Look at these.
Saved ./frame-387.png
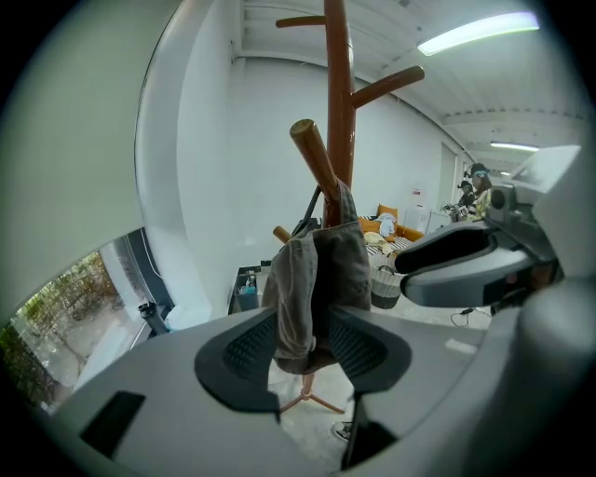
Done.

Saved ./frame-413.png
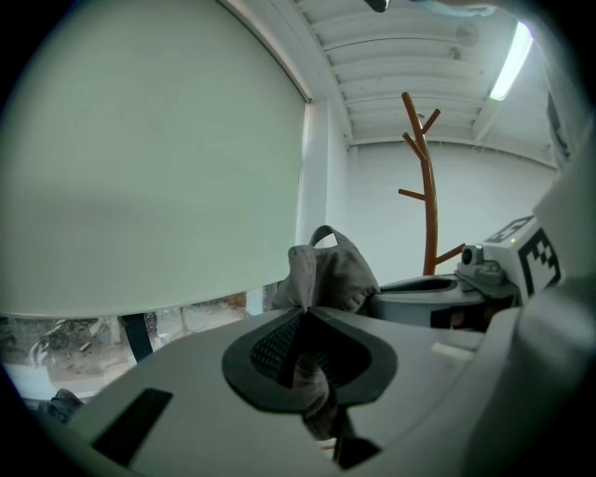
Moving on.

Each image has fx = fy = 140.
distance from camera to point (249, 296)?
approx. 4 ft
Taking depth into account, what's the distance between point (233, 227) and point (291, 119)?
approx. 3 ft
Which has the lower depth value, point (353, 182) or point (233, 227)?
point (233, 227)
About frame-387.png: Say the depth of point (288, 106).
approx. 4 ft
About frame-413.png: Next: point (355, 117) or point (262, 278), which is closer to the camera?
point (262, 278)
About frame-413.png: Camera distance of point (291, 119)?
approx. 3 ft
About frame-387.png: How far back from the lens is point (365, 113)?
approx. 5 ft
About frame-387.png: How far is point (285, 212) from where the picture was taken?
approx. 6 ft
